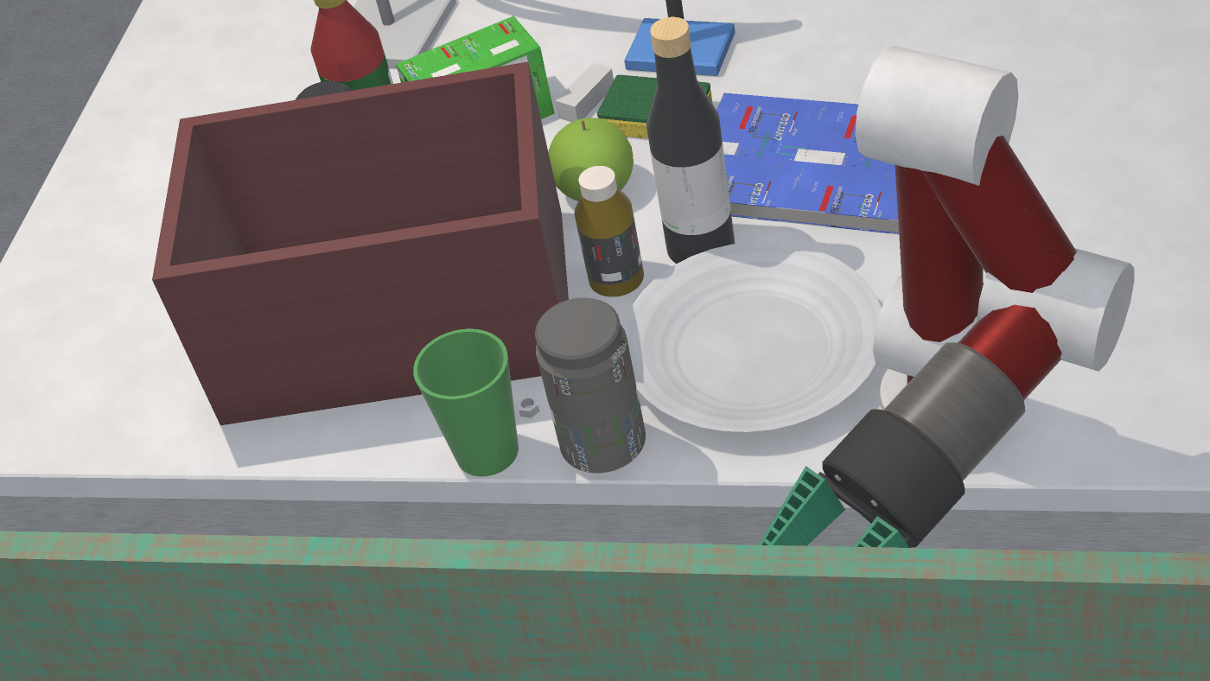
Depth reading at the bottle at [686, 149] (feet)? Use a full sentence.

The bottle at [686, 149] is at a depth of 4.5 ft.

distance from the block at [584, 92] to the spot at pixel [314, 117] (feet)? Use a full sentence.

The vector from the block at [584, 92] to the spot at pixel [314, 117] has a length of 1.0 ft.

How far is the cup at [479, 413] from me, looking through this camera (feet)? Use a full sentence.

The cup at [479, 413] has a depth from the camera of 4.2 ft.

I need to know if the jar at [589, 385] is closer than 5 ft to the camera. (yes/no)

yes

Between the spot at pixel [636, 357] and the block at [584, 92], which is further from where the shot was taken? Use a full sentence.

Seen from the camera, of the block at [584, 92] and the spot at pixel [636, 357] the further one is the block at [584, 92].

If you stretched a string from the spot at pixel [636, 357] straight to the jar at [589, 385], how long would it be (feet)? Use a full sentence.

A string stretched from the spot at pixel [636, 357] to the jar at [589, 385] would measure 0.5 ft.

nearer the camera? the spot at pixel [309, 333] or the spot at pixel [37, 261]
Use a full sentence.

Out of the spot at pixel [309, 333] and the spot at pixel [37, 261], closest to the camera is the spot at pixel [309, 333].

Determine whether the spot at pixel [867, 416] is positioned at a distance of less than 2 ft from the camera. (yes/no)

no

